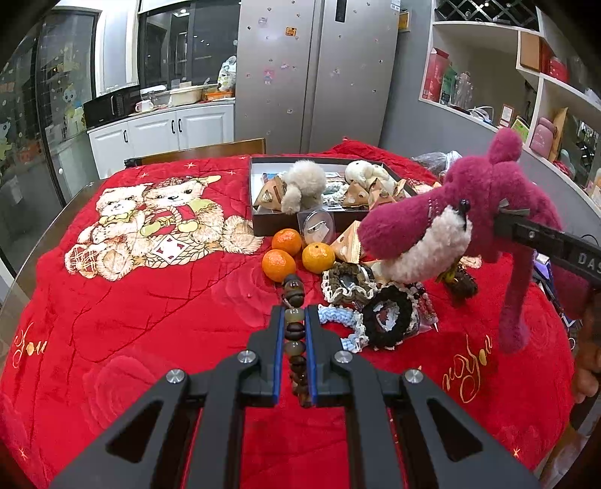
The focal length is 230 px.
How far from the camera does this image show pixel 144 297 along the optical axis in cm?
22.4

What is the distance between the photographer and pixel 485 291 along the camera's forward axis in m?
0.265

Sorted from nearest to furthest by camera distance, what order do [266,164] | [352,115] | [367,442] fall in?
[367,442] → [266,164] → [352,115]

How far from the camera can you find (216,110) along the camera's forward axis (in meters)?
1.358

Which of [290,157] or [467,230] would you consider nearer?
[467,230]

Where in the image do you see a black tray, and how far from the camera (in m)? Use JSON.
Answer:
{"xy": [263, 226], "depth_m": 0.305}

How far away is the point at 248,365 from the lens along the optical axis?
70mm

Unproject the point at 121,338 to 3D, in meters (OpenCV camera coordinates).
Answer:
(-0.184, 0.092, 0.182)

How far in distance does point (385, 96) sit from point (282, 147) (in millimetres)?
712

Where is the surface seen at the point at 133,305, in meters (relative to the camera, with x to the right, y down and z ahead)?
(-0.185, 0.062, 0.213)

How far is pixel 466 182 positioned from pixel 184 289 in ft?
0.944

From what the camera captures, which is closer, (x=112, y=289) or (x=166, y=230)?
(x=112, y=289)

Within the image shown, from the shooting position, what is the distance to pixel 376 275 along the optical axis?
24.5cm

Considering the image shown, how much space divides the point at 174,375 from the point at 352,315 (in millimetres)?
193

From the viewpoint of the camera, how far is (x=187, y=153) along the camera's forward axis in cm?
59.2

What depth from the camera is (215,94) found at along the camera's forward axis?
137.0 cm

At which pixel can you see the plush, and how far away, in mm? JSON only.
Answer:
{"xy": [432, 226], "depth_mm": 144}

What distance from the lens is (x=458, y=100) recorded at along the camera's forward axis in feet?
2.258

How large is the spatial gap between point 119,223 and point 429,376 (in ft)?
1.604
